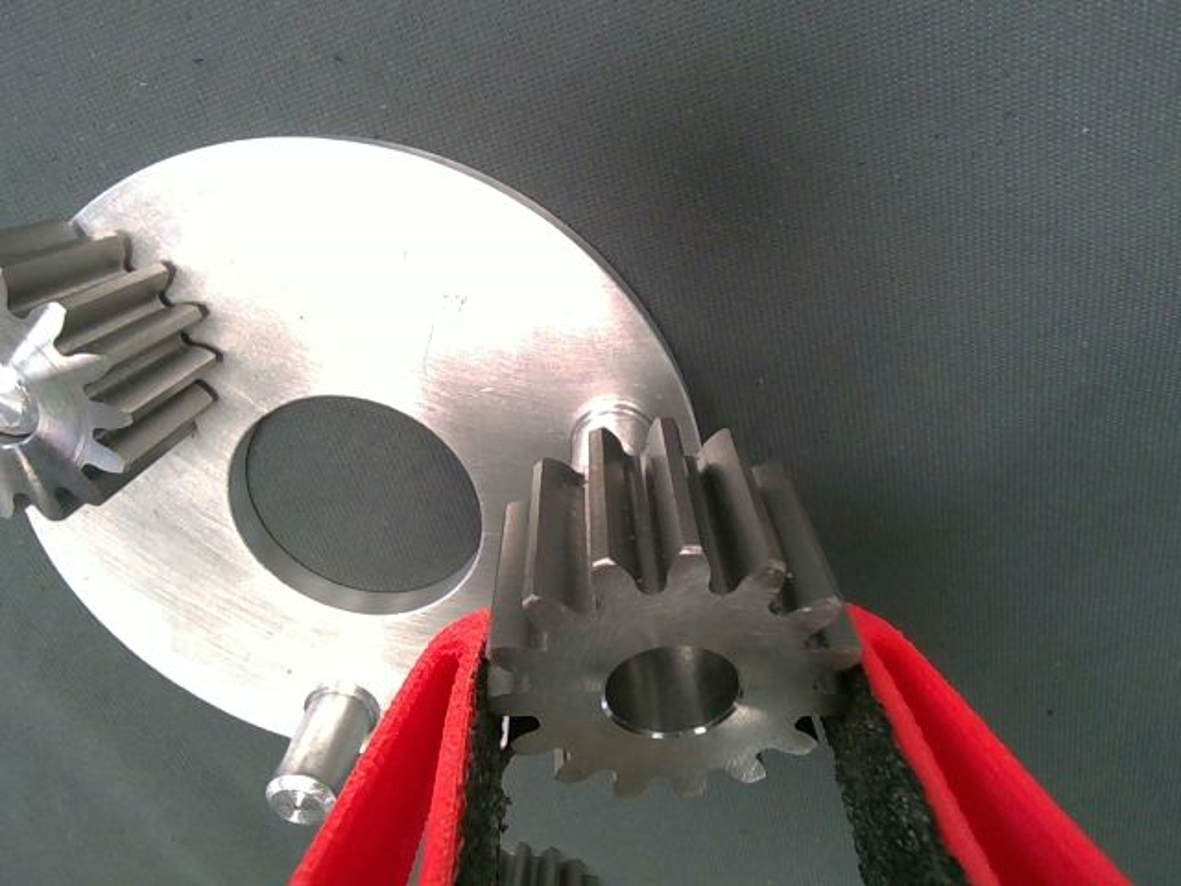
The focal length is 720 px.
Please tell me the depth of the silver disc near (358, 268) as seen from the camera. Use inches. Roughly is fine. The depth is 5 inches.
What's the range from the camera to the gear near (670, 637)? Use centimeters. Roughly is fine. The camera is 8 centimeters from the gear near (670, 637).
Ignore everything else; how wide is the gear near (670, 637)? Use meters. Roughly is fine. Looks like 0.04 meters.
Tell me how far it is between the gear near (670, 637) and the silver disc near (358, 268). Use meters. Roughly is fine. Estimated: 0.08 meters.
